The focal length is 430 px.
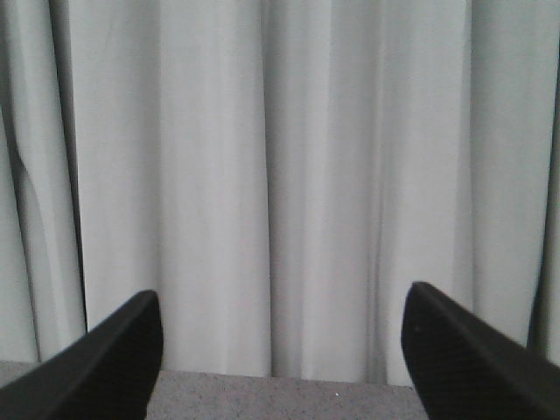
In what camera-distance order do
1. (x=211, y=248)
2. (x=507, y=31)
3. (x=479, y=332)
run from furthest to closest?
(x=211, y=248) > (x=507, y=31) > (x=479, y=332)

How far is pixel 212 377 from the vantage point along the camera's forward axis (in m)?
0.616

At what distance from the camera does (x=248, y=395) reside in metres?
0.584

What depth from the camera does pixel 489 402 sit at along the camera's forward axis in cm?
7.4

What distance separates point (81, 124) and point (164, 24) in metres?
0.167

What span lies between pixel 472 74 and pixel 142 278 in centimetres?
51.8

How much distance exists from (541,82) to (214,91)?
410 mm

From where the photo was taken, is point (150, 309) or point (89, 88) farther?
point (89, 88)

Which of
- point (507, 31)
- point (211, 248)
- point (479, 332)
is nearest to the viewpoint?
point (479, 332)

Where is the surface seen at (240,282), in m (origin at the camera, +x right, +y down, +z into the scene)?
(-0.060, 0.113, 0.595)

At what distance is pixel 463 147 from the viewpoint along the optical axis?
0.554 metres

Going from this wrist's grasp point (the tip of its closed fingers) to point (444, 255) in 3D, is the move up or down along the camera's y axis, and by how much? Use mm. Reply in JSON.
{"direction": "down", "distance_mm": 41}

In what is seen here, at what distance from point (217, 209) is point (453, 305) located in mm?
513

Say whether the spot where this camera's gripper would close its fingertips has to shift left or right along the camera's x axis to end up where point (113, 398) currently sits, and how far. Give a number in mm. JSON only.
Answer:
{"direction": "left", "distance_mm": 34}

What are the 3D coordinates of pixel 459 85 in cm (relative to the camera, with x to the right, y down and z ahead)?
(22.0, -14.4, 53.7)

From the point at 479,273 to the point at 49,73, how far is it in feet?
2.077

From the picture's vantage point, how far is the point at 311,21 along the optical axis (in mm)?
543

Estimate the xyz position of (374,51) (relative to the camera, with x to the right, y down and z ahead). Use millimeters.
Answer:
(117, -193, 553)

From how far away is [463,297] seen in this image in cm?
59.3

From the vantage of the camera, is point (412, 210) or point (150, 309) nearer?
point (150, 309)

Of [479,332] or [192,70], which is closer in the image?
[479,332]

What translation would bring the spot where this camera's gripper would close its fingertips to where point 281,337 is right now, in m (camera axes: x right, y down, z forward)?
(-0.003, 0.173, 0.527)

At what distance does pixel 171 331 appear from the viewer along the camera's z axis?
2.148 ft

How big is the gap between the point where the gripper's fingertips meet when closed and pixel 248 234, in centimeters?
46.8

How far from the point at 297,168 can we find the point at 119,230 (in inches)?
10.06

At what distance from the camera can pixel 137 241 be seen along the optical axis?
58.9 cm

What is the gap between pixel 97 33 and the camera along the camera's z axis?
1.735ft
